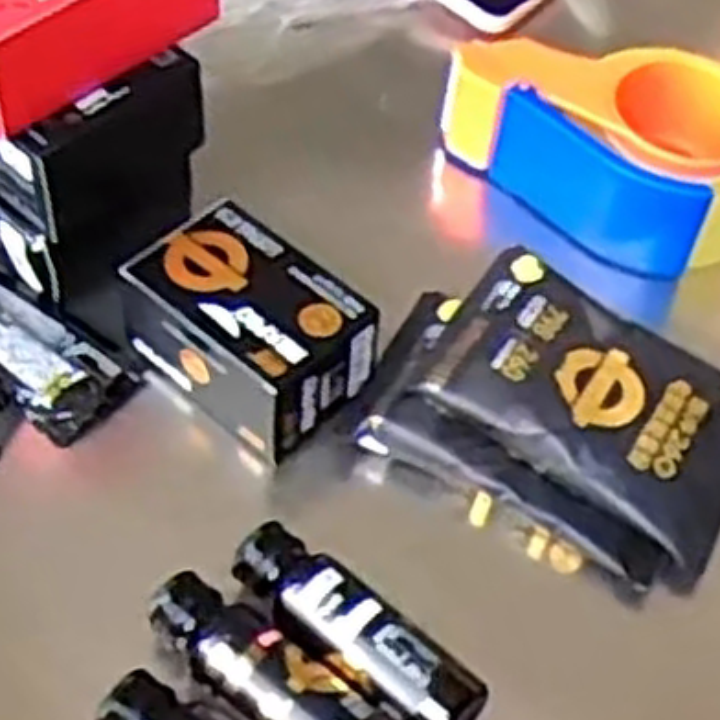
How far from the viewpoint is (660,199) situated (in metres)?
0.659

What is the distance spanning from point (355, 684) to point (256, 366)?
0.137 metres

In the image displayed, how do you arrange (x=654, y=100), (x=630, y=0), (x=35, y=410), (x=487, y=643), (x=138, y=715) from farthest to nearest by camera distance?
(x=630, y=0) > (x=654, y=100) > (x=35, y=410) > (x=487, y=643) > (x=138, y=715)

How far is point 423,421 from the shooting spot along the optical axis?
584mm

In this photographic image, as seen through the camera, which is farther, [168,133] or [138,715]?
[168,133]

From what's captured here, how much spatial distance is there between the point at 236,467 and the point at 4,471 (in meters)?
0.102

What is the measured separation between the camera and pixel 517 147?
693 mm

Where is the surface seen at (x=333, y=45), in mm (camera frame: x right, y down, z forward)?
(-16, -185, 792)

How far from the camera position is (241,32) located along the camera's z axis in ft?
2.537

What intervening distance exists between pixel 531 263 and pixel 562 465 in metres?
0.100

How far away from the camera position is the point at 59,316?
63.9 centimetres

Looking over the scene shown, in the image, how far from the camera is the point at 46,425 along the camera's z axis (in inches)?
23.93

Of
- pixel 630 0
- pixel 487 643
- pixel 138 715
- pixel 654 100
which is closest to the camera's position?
pixel 138 715

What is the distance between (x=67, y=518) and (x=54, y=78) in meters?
0.189

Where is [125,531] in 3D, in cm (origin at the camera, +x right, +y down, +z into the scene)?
(-10.1, 7.4, 58.9)

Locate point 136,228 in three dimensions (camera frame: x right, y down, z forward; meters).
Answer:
(-0.104, -0.061, 0.628)

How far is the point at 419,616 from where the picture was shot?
1.835 feet

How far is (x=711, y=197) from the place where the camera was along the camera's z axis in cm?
62.9

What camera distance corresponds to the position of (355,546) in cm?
58.3

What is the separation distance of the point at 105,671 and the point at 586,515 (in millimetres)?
204

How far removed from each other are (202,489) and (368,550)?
80mm

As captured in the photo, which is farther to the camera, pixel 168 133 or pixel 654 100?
pixel 654 100

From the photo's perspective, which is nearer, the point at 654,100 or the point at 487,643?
the point at 487,643
